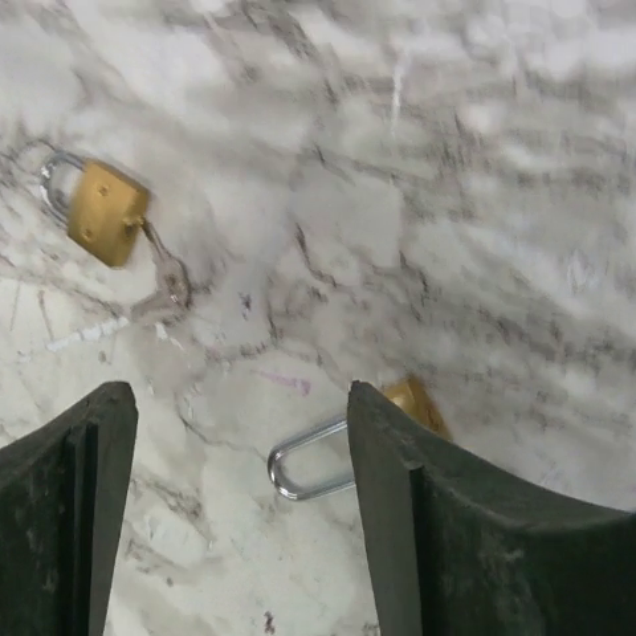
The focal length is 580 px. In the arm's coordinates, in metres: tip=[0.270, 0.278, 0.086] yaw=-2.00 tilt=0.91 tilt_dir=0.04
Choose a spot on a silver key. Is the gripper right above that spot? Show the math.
Silver key: at (168, 301)
Going straight down, the gripper lands at: (343, 358)
Gap right in the picture: about -0.079 m
Gap up in the picture: about 0.019 m
Picture right, in the arm's axes = (cos(yaw), sin(yaw)) = (cos(-2.00), sin(-2.00)) = (-0.416, -0.909)
Picture up, in the arm's axes = (-sin(yaw), cos(yaw)) = (0.909, -0.416)
Move = gap right * picture right + gap up * picture up = -0.079 * (-0.416, -0.909) + 0.019 * (0.909, -0.416) = (0.050, 0.064) m
Goal = tip + move = (0.270, 0.278) + (0.050, 0.064) = (0.320, 0.342) m
Distance to move = sqrt(0.050^2 + 0.064^2) = 0.081 m
Lined up (within 0.02 m)? 0.081 >= 0.02, so no
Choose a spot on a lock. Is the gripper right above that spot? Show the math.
Lock: at (102, 212)
Going straight down, the gripper lands at: (343, 358)
Gap right in the picture: about -0.102 m
Gap up in the picture: about 0.057 m
Picture right, in the arm's axes = (cos(yaw), sin(yaw)) = (cos(-2.00), sin(-2.00)) = (-0.416, -0.909)
Picture up, in the arm's axes = (-sin(yaw), cos(yaw)) = (0.909, -0.416)
Move = gap right * picture right + gap up * picture up = -0.102 * (-0.416, -0.909) + 0.057 * (0.909, -0.416) = (0.094, 0.069) m
Goal = tip + move = (0.270, 0.278) + (0.094, 0.069) = (0.364, 0.347) m
Distance to move = sqrt(0.094^2 + 0.069^2) = 0.117 m
Lined up (within 0.02 m)? 0.117 >= 0.02, so no
